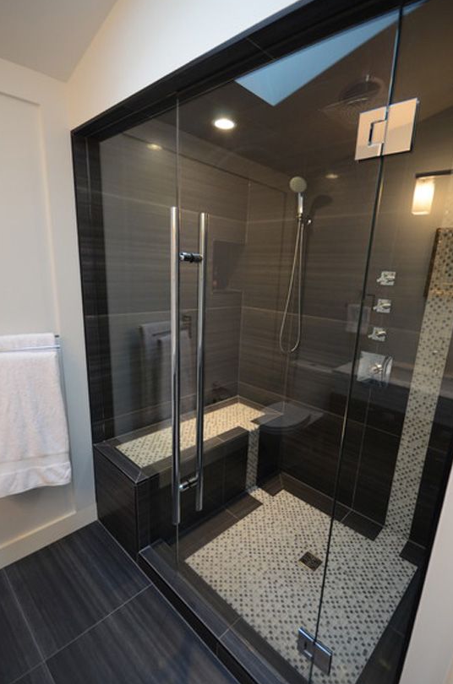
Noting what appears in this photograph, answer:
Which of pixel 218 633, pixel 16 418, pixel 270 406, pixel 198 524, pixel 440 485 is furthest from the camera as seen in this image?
pixel 270 406

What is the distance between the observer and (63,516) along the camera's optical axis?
6.16ft

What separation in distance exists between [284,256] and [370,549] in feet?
5.94

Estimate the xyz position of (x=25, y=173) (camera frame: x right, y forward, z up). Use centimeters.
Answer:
(-87, 153, 73)

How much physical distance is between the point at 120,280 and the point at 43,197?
50 cm

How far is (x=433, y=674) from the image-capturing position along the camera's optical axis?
2.17ft

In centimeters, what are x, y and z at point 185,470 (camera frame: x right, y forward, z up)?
(-20, 161, -63)

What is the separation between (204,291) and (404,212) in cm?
113

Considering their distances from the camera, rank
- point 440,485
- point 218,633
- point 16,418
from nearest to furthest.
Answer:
1. point 440,485
2. point 218,633
3. point 16,418

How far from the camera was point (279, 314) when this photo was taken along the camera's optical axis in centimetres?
234

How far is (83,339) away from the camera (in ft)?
5.96

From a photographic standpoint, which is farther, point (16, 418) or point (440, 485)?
point (16, 418)

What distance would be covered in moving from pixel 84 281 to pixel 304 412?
5.22 feet

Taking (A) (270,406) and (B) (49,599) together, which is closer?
(B) (49,599)

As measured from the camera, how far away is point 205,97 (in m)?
1.38

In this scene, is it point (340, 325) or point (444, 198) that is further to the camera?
point (340, 325)

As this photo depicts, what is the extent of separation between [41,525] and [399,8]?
249cm

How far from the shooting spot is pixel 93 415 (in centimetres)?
190

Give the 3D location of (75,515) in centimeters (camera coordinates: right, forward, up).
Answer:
(-87, 192, -101)

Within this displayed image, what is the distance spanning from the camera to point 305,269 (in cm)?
220

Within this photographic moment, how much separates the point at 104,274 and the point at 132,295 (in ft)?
0.58

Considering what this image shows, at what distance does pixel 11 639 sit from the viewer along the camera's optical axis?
136 cm

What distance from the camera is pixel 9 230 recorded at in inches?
59.7
